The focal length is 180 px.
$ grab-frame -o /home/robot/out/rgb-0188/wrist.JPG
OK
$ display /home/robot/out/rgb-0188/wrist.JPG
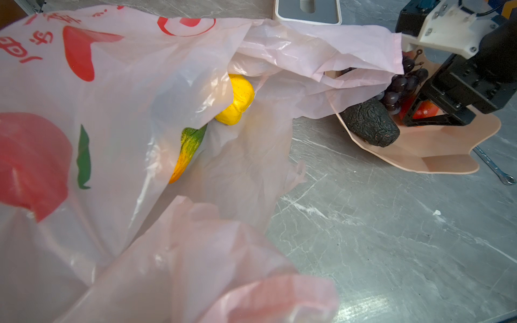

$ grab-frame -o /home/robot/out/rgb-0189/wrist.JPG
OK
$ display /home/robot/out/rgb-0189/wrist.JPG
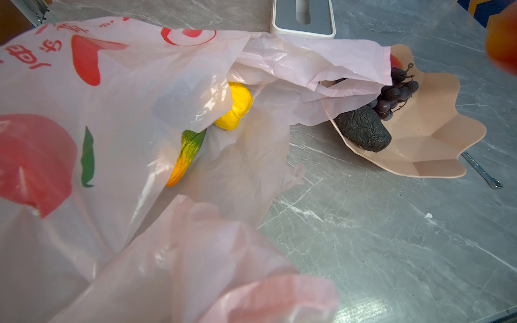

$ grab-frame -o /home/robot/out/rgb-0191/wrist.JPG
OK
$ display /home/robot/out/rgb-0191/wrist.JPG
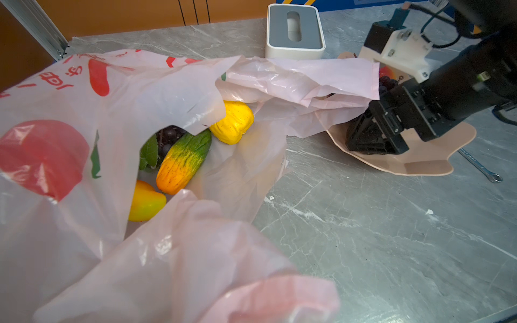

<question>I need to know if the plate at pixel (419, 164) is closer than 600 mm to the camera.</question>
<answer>yep</answer>
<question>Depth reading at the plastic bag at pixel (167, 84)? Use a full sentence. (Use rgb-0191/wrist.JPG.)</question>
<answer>From where the picture was taken, the plastic bag at pixel (167, 84) is about 162 mm away.</answer>
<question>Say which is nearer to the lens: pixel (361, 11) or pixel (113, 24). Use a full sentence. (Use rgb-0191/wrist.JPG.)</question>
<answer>For pixel (361, 11) versus pixel (113, 24), closer to the camera is pixel (113, 24).</answer>
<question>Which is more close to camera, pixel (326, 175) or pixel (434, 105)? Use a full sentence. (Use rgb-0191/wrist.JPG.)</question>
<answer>Looking at pixel (326, 175) and pixel (434, 105), the camera sits closer to pixel (434, 105).</answer>
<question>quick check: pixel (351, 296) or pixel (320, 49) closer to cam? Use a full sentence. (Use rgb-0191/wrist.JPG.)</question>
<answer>Comparing pixel (351, 296) with pixel (320, 49), the nearer to the camera is pixel (351, 296).</answer>
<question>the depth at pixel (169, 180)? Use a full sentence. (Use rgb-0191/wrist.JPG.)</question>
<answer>The range from the camera to pixel (169, 180) is 247 mm.</answer>
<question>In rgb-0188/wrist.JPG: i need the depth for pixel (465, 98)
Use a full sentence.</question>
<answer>Measured from the camera, pixel (465, 98) is 214 mm away.</answer>
